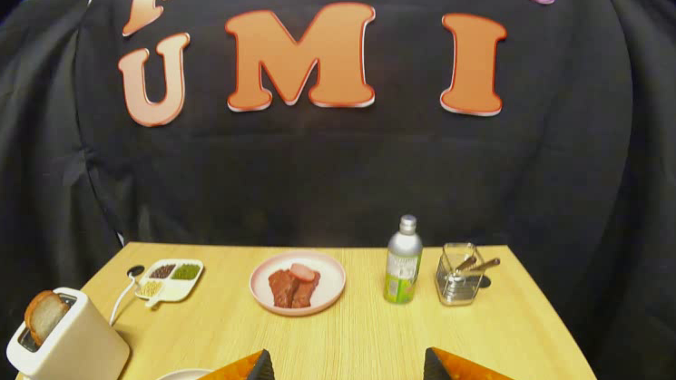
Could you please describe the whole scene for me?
A light wooden table stands in front of a black cloth backdrop decorated with large orange letters. On the table are a white toaster holding bread, a small divided dish with colourful contents, a pale pink plate of what looks like meat, a silver and green bottle, and a clear container with utensils in it. Two orange and black gripper fingers reach in from the bottom edge, and part of another plate shows near them.
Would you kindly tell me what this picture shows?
It shows a robot gripper's view of a wooden table set with food, a toaster, a bottle and a container of utensils, with a black backdrop behind it.
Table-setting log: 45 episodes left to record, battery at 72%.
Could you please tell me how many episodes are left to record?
45 episodes
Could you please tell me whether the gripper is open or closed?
The gripper is open.
Out of the meat plate at (297, 283) and the spot at (137, 95), which is closer in?
Going with the meat plate at (297, 283).
